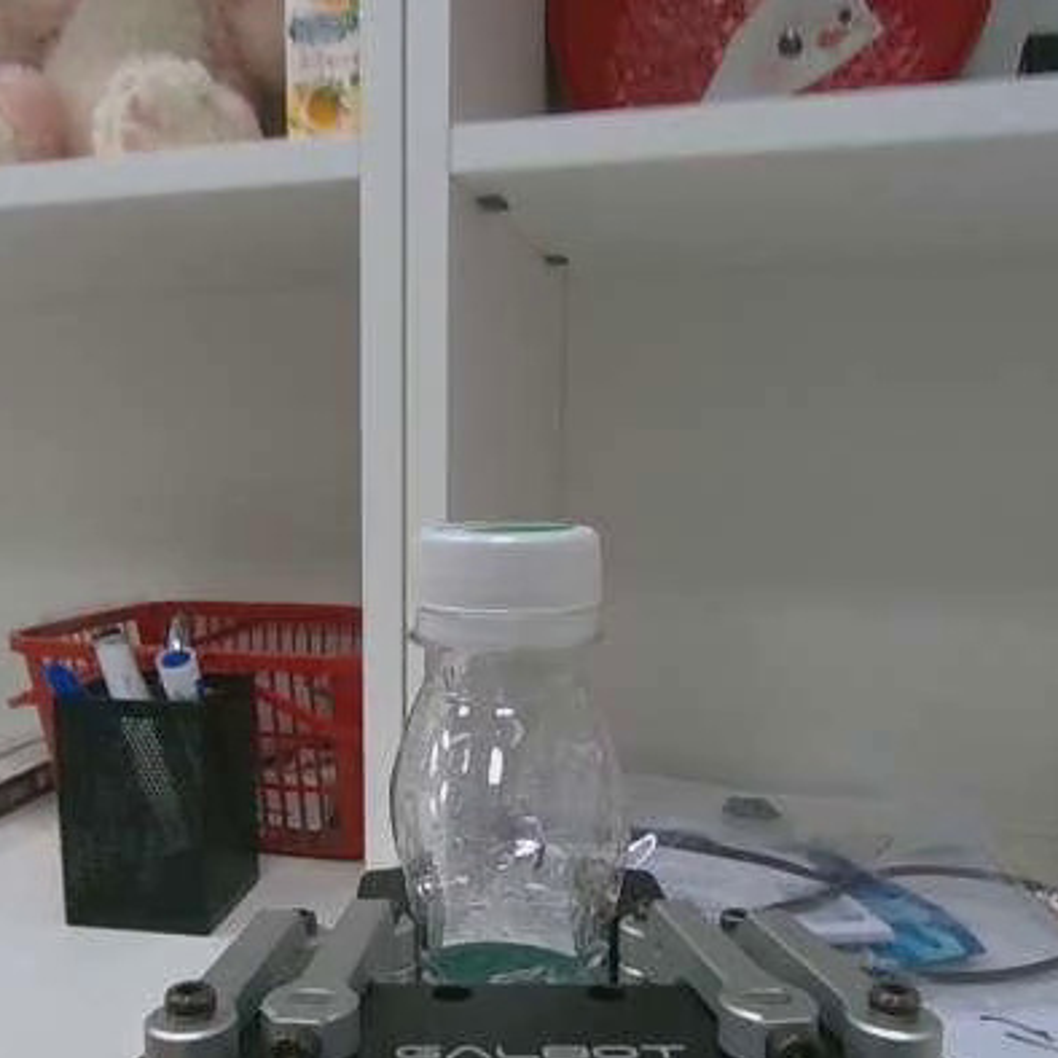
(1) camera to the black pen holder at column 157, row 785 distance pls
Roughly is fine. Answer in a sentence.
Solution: The z-distance from the camera to the black pen holder at column 157, row 785 is 48 cm.
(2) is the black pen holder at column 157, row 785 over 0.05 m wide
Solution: Yes.
